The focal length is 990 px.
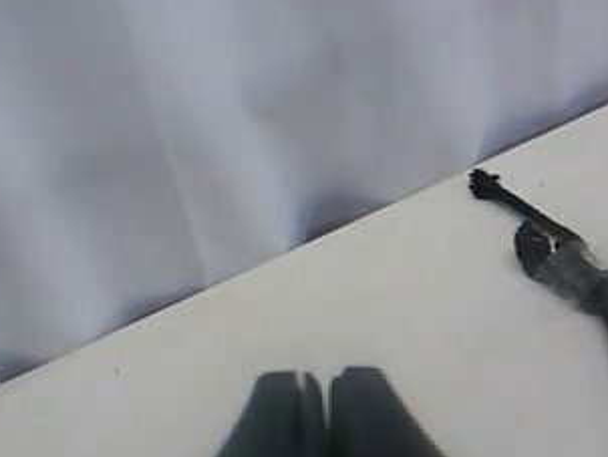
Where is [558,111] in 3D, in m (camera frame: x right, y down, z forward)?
(0.168, -0.077, 0.653)

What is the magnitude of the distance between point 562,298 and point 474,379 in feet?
0.236

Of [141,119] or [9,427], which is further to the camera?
[9,427]

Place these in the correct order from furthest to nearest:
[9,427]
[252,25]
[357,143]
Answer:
1. [357,143]
2. [9,427]
3. [252,25]

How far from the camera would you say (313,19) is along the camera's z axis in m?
0.522

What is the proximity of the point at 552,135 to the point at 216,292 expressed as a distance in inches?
9.49

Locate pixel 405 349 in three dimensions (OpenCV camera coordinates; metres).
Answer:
(0.055, 0.066, 0.537)

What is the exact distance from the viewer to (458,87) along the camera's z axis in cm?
59.6

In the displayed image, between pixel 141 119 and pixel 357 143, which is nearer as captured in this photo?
pixel 141 119

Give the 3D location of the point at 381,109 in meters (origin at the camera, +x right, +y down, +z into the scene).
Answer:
(0.046, -0.070, 0.581)

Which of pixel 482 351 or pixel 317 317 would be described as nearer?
pixel 482 351

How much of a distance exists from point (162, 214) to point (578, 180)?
255mm

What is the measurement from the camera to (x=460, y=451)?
0.485 meters

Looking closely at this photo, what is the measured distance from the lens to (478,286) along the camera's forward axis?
56.0 cm

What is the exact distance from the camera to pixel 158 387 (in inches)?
21.62

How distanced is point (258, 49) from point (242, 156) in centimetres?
6.5

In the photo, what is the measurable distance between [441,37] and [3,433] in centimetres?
33.0

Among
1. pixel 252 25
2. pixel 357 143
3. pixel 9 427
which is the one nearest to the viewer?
pixel 252 25

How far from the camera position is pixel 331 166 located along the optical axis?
595mm

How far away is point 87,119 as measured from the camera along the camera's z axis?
0.497m

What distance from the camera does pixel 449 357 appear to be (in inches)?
20.82

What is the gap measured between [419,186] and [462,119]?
0.166ft

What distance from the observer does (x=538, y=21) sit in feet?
1.951
